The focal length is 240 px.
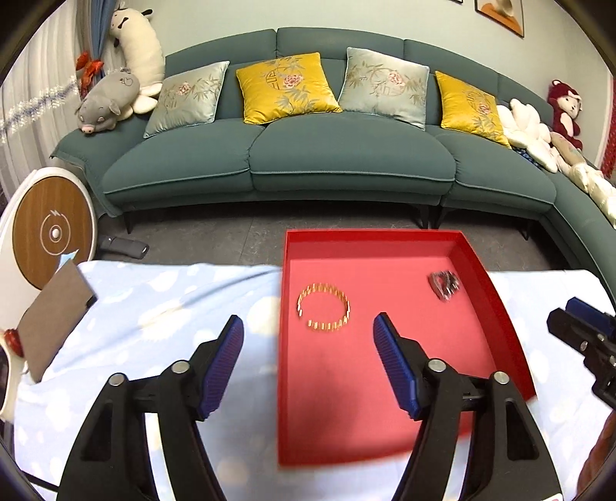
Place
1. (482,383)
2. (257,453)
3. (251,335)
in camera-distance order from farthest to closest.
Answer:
1. (251,335)
2. (257,453)
3. (482,383)

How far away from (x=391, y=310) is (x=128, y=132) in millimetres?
1312

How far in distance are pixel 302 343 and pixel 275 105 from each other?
95.1 cm

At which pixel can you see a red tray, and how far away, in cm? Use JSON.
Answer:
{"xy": [497, 305], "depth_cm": 20.3}

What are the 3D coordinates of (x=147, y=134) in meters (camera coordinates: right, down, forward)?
(-0.811, -0.625, 0.872)

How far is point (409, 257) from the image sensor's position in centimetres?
30.8

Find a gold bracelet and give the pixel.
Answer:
[324, 312]

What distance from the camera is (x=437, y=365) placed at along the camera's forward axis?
0.07 meters

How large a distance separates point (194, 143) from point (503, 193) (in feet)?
3.87

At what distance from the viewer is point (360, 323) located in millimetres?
244

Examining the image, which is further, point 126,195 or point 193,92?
point 193,92

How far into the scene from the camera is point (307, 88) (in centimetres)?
83.7

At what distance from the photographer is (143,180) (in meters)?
0.69

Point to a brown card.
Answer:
(50,320)

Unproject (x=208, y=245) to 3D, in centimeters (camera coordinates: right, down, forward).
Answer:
(-41.2, -5.6, 91.1)

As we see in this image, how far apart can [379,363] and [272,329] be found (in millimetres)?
115

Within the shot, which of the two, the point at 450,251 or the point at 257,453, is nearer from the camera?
the point at 257,453

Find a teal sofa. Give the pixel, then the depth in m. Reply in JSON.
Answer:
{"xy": [347, 153], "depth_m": 0.673}

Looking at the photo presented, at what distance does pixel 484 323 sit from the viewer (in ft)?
0.73

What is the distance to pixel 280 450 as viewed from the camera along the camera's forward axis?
0.404 feet

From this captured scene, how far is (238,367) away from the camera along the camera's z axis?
0.683ft

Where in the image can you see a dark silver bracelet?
(445, 284)
